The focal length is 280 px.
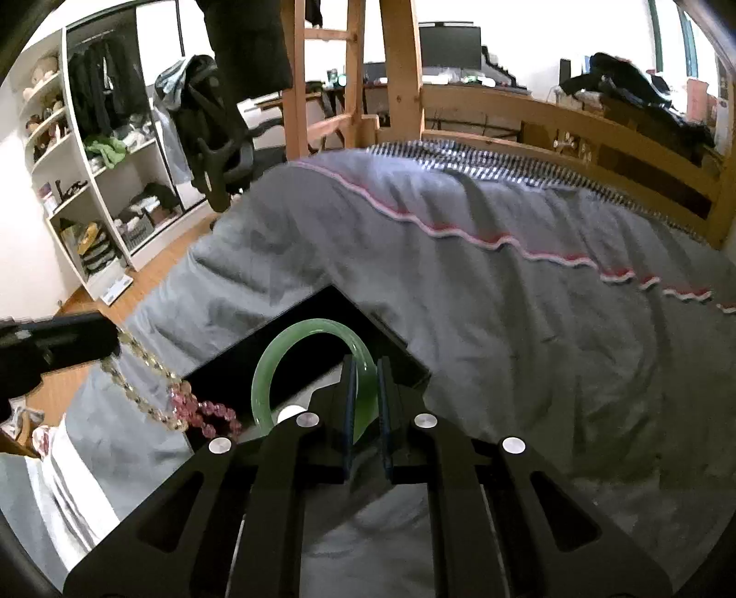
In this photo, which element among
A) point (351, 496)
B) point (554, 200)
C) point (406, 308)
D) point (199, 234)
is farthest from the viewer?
point (199, 234)

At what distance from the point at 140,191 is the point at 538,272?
266.6 cm

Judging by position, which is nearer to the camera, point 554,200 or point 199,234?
point 554,200

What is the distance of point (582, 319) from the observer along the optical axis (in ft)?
0.80

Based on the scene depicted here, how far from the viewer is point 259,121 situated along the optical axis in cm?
170.3

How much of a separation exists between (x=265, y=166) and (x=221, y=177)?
236 millimetres

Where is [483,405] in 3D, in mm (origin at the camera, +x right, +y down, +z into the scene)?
(98, 92, 217)

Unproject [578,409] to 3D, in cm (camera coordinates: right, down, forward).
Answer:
(18.0, 9.5, 18.0)

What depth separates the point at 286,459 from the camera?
0.203 ft

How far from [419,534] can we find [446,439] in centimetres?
15.7

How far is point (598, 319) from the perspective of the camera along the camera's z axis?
23.9 centimetres

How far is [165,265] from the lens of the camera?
1.47 meters

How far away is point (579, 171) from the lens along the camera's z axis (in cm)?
55.4

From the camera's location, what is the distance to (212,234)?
285 mm

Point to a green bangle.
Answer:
(313, 354)

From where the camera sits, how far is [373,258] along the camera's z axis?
1.094 feet

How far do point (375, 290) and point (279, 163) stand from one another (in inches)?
54.28

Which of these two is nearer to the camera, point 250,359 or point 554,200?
point 250,359
